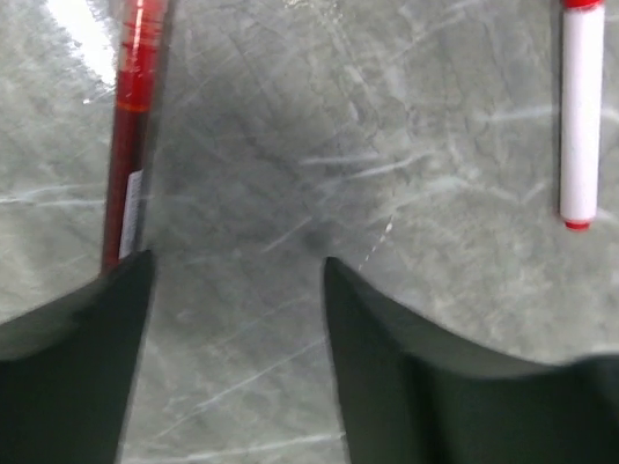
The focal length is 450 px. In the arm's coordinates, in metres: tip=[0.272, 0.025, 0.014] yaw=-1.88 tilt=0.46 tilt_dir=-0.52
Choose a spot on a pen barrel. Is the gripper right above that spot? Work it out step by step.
Pen barrel: pixel (582, 23)
Going straight down, the gripper lands at: (236, 254)
Offset right in the picture ~ 0.094 m
Offset up in the picture ~ 0.074 m
Picture right, in the arm's axes = (cos(yaw), sin(yaw)) = (cos(-1.88), sin(-1.88)) = (-0.304, -0.953)
Picture up, in the arm's axes = (-sin(yaw), cos(yaw)) = (0.953, -0.304)
Move = offset right * picture right + offset up * picture up = 0.094 * (-0.304, -0.953) + 0.074 * (0.953, -0.304) = (0.042, -0.112) m
New position = tip + move = (0.272, 0.025) + (0.042, -0.112) = (0.314, -0.087) m
Length of the move = sqrt(0.042**2 + (-0.112)**2) = 0.120 m
Lined up (within 0.02 m)? 0.120 >= 0.02, so no
